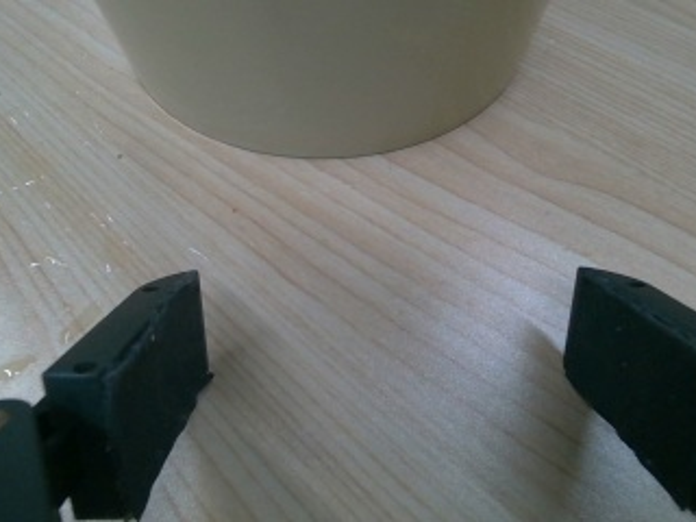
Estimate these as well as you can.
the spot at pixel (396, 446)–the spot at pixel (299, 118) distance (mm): 79
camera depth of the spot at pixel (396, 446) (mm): 94
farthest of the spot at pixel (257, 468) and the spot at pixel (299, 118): spot at pixel (299, 118)
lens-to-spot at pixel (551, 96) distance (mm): 142
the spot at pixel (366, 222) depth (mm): 120
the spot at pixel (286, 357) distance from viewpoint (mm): 103
